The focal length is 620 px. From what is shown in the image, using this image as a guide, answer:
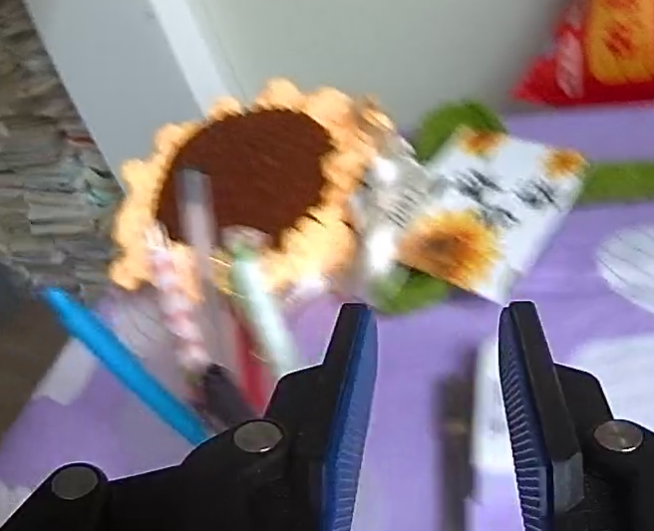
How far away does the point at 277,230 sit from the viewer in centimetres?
36.4

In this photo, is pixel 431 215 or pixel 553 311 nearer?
pixel 553 311

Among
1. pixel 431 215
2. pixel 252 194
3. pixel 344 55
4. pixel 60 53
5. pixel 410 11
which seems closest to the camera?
pixel 431 215

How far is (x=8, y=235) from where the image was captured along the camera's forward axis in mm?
1410

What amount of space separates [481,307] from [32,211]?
1.22 m

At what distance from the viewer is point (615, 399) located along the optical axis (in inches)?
9.60

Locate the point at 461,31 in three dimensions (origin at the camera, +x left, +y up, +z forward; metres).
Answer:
(-0.138, 0.246, 0.602)

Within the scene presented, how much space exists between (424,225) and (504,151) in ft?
0.23

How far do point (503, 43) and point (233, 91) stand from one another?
14.06 inches

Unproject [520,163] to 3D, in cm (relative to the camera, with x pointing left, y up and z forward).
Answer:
(-11.2, 5.8, 33.9)

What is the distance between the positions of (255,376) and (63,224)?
3.817ft

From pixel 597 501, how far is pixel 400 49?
2.081ft

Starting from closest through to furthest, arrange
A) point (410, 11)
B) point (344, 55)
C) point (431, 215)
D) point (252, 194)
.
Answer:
point (431, 215) → point (252, 194) → point (410, 11) → point (344, 55)

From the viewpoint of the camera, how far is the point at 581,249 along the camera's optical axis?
0.31m

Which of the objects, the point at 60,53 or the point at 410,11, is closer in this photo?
the point at 410,11

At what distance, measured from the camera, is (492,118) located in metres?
0.41

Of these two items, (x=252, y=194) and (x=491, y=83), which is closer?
(x=252, y=194)

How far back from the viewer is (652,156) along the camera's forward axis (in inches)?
13.35

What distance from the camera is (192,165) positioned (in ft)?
1.25

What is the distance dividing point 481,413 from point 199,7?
2.057ft

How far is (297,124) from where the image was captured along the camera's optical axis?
0.40 metres

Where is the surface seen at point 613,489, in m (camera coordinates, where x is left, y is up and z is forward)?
(-0.037, -0.032, 0.073)

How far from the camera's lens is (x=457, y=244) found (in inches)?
12.56
